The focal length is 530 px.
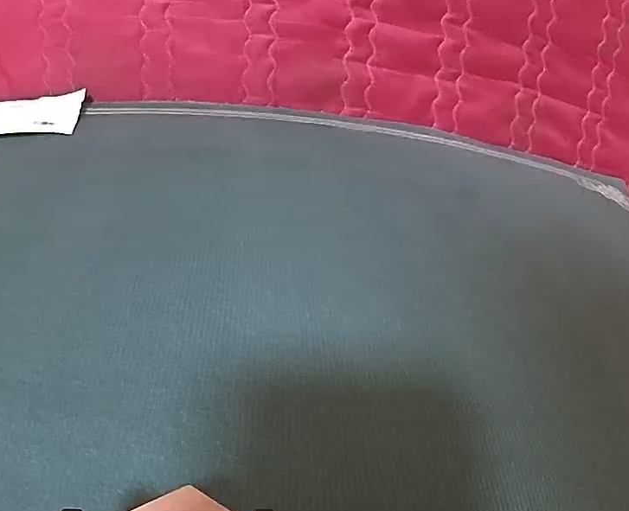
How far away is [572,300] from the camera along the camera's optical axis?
12.20 inches

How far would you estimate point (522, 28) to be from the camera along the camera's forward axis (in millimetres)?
528

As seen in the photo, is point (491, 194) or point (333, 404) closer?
point (333, 404)

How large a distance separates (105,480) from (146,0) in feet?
1.54

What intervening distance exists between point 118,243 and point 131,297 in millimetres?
49

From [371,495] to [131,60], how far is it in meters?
0.47

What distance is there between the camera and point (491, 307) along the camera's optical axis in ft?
0.91

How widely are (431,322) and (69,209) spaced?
0.21 metres

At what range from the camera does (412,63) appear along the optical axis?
1.763 feet

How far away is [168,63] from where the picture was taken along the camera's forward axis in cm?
49.8

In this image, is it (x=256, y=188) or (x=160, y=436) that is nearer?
(x=160, y=436)

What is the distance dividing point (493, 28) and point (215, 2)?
0.29 m

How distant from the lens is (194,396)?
7.10 inches

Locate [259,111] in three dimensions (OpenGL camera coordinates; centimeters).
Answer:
(-4.7, 14.1, -51.0)

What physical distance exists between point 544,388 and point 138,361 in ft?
0.59

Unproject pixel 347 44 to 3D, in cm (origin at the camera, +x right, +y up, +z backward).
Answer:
(4.4, 21.8, -52.1)

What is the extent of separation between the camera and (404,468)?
171mm

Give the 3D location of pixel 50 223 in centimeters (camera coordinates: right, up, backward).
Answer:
(-14.6, 2.3, -27.4)

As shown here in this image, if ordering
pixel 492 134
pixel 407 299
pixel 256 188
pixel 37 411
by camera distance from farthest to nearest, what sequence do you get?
pixel 492 134 → pixel 256 188 → pixel 407 299 → pixel 37 411

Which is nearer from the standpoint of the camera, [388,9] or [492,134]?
[388,9]

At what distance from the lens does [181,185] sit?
0.34 metres

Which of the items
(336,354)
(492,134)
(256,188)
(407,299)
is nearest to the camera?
(336,354)

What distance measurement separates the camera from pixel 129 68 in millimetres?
493
